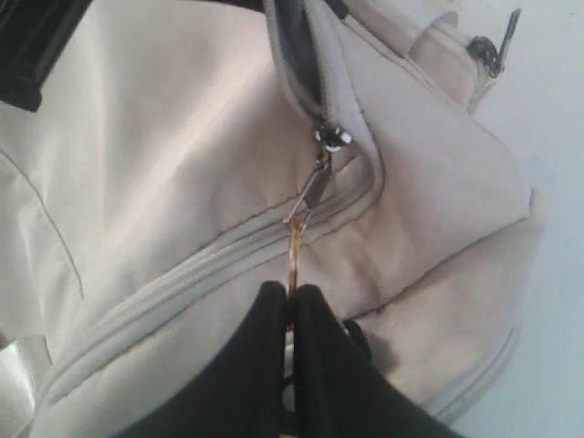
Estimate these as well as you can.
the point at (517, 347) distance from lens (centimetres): 32.0
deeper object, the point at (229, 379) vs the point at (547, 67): point at (547, 67)
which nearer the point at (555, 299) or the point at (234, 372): point at (234, 372)
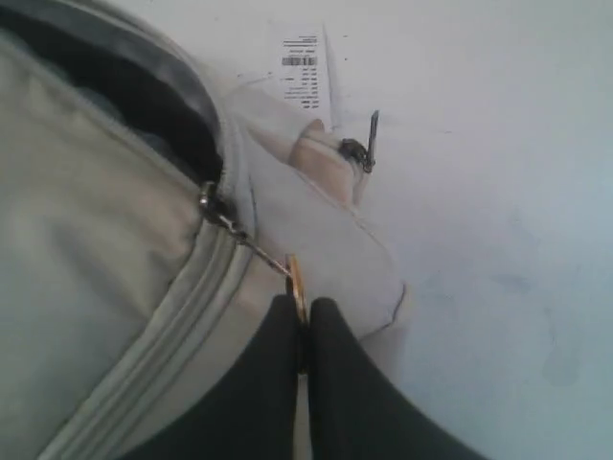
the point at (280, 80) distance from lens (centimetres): 40.3
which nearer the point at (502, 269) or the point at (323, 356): point at (323, 356)
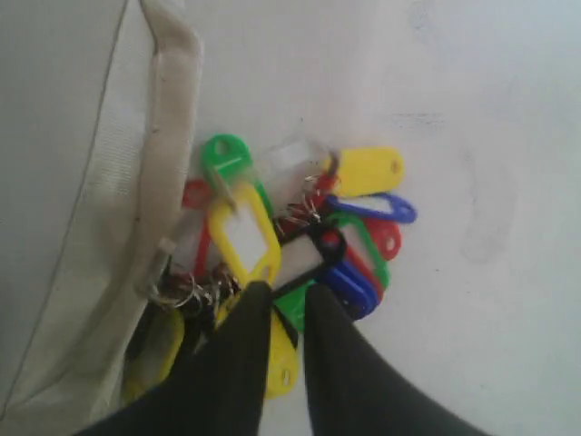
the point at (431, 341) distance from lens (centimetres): 22.0
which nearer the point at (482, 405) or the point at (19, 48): point at (19, 48)
